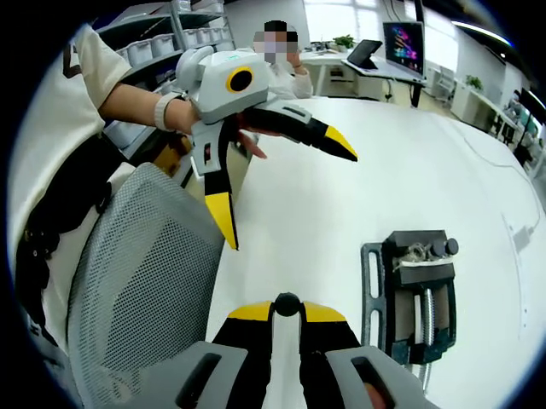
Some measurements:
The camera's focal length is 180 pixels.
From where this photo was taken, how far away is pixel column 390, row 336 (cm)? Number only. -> 13.0
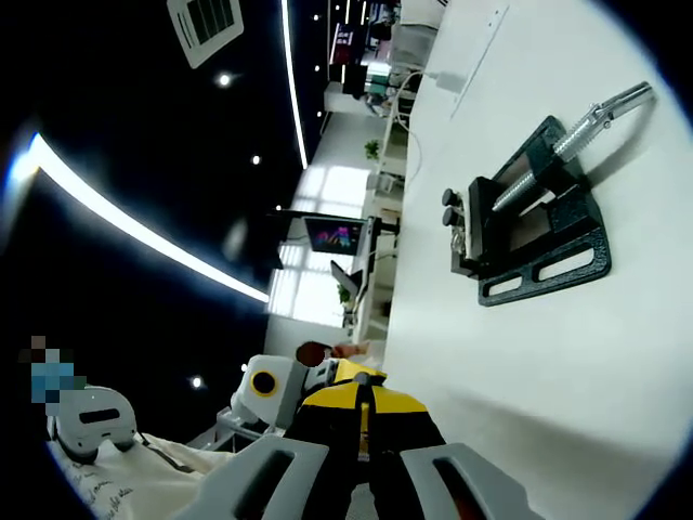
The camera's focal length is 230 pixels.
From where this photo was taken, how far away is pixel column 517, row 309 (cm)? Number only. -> 15.6
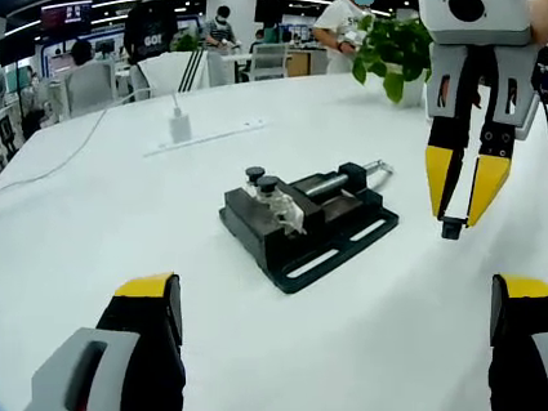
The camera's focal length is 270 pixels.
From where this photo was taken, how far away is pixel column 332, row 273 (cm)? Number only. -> 22.3
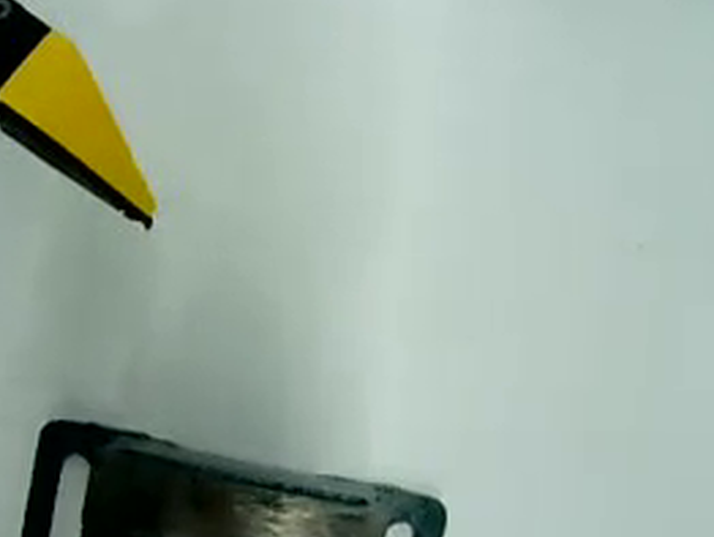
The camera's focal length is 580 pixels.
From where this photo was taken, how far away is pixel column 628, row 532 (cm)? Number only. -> 19.2
